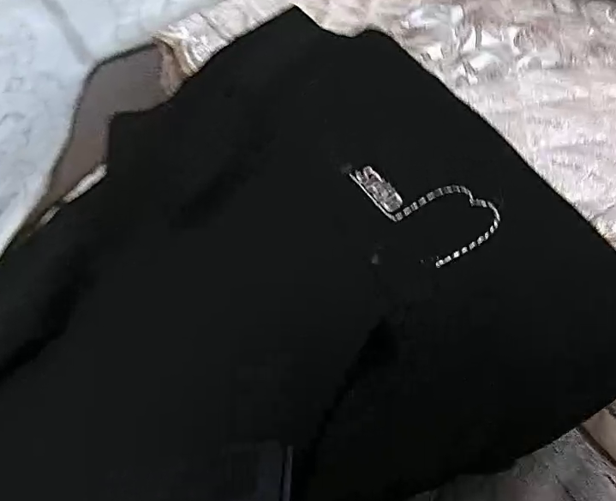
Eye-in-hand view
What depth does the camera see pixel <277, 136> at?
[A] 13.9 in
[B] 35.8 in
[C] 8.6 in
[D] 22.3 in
C
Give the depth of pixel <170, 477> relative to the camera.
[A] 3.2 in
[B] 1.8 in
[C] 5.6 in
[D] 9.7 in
C
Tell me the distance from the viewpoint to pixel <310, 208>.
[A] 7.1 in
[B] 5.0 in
A
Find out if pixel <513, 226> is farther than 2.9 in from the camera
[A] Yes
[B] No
A
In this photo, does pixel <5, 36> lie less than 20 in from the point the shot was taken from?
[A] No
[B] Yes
B
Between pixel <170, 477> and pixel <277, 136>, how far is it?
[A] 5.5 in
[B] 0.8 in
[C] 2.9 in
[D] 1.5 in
A
